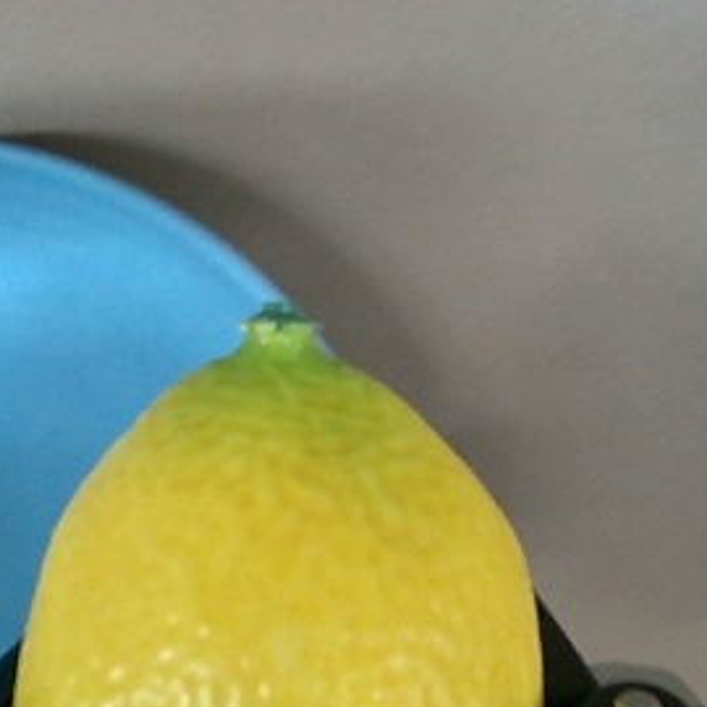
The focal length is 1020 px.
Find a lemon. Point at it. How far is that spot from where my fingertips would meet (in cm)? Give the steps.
Where the fingertips would meet: at (305, 595), depth ~ 16.4 cm
Lemon: at (281, 653), depth ~ 9.6 cm
Forward = object depth - fingertip depth = 9.6 - 16.4 = -6.8 cm
Right of the fingertips ~ 0.2 cm
Down from the fingertips ~ -1.9 cm
Straight-line distance = sqrt(forward**2 + right**2 + down**2) = sqrt((-6.8)**2 + 0.2**2 + (-1.9)**2) = 7.1 cm
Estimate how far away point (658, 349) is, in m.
0.228
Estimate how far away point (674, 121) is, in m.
0.218
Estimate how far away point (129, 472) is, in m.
0.113
